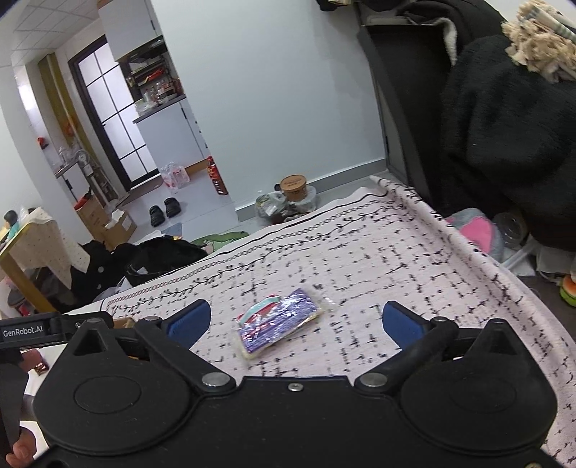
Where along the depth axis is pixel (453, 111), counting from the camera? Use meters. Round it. 0.30 m
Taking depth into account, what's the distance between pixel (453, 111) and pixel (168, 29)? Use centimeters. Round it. 127 cm
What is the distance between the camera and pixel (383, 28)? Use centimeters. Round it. 30 cm
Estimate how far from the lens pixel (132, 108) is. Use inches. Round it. 91 in
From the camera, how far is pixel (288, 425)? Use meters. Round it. 0.04 m
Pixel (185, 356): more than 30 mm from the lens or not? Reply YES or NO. YES
